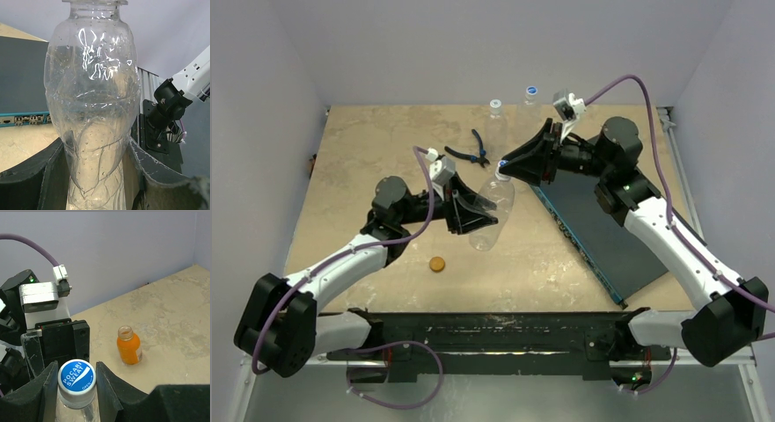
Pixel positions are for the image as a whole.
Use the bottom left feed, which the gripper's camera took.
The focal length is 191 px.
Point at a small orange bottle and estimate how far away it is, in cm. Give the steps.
Position in the image: (129, 347)
Edge pixels: (117, 347), (140, 343)
Span in the image = sqrt((140 - 117)^2 + (347 - 343)^2) = 23 px
Actual span: about 6.0 cm
Distance from the camera = focal length * actual span / span in the image = 191 * 6.0 / 23 = 49.8 cm
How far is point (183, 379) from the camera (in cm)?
47.0
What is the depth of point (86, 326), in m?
0.25
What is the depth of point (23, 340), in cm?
22.8
